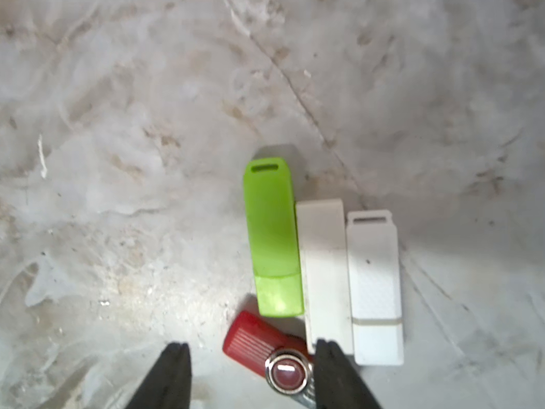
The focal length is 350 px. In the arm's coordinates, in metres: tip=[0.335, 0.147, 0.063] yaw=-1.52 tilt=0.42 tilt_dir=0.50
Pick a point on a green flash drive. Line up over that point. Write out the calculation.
Green flash drive: pixel (272, 235)
Going straight down, the gripper lands at: (276, 292)
Gap right in the image: about -0.002 m
Gap up in the image: about 0.021 m
Image right, in the arm's axes = (cos(yaw), sin(yaw)) = (cos(-1.52), sin(-1.52)) = (0.051, -0.999)
Image up, in the arm's axes = (-sin(yaw), cos(yaw)) = (0.999, 0.051)
Move = gap right * image right + gap up * image up = -0.002 * (0.051, -0.999) + 0.021 * (0.999, 0.051) = (0.021, 0.003) m
New position = tip + move = (0.335, 0.147) + (0.021, 0.003) = (0.356, 0.150) m
Distance to move = sqrt(0.021^2 + 0.003^2) = 0.021 m
Lined up to begin with (within 0.02 m)? 0.021 >= 0.02, so no
